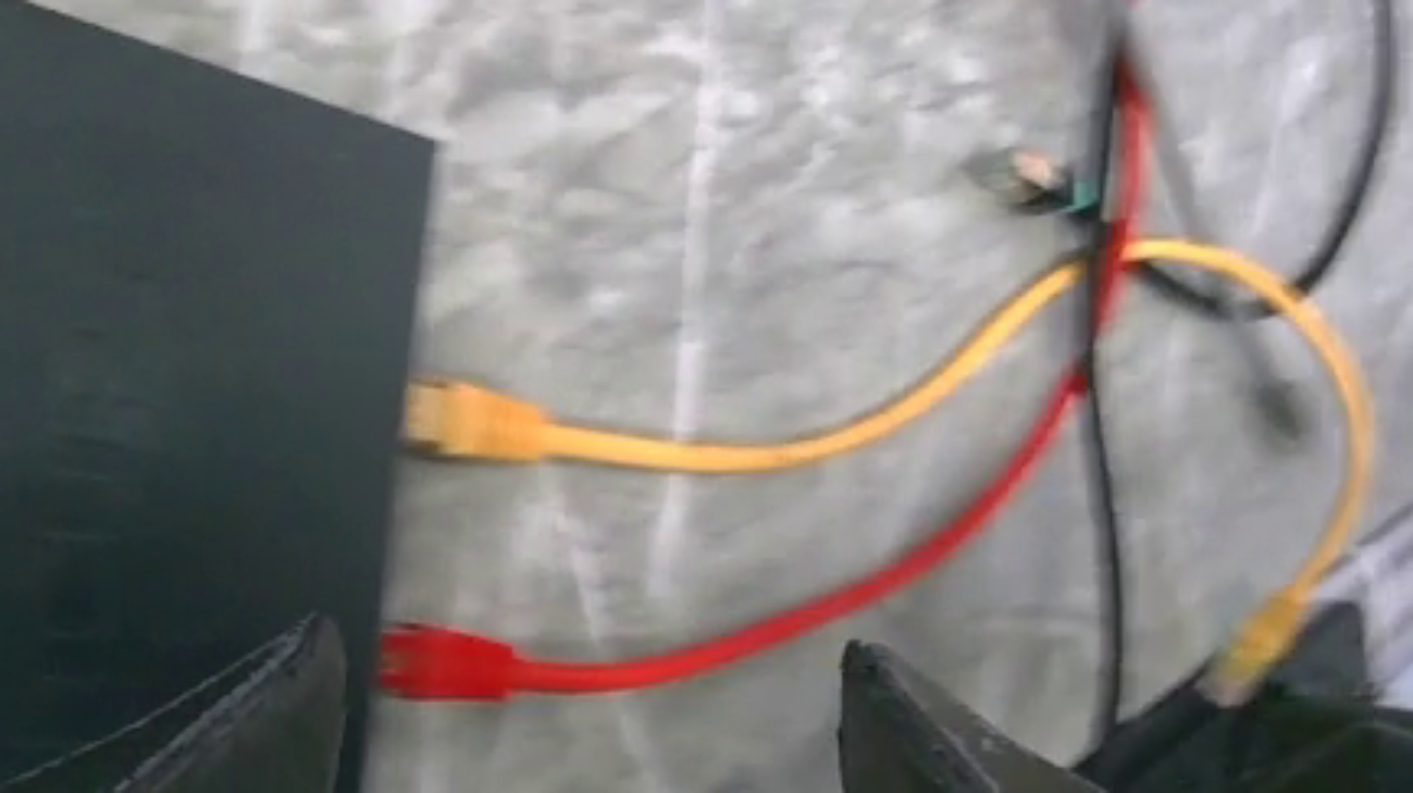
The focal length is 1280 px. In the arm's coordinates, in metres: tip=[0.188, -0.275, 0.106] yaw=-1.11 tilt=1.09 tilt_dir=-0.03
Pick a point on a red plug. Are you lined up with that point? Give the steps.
Red plug: at (429, 660)
Where the gripper would land if lowered straight down: (242, 621)
Gap right in the picture ≈ 0.026 m
Gap up in the picture ≈ -0.008 m
Picture right, in the arm's axes = (cos(yaw), sin(yaw)) = (cos(-1.11), sin(-1.11)) = (0.445, -0.896)
Picture up, in the arm's axes = (-sin(yaw), cos(yaw)) = (0.896, 0.445)
Move = gap right × picture right + gap up × picture up = 0.026 × (0.445, -0.896) + (-0.008) × (0.896, 0.445) = (0.004, -0.027) m
Target = tip + move = (0.188, -0.275) + (0.004, -0.027) = (0.192, -0.302) m
Distance to move = √(0.004² + (-0.027)²) = 0.027 m
Lined up (within 0.02 m)? 0.027 ≥ 0.02, so no
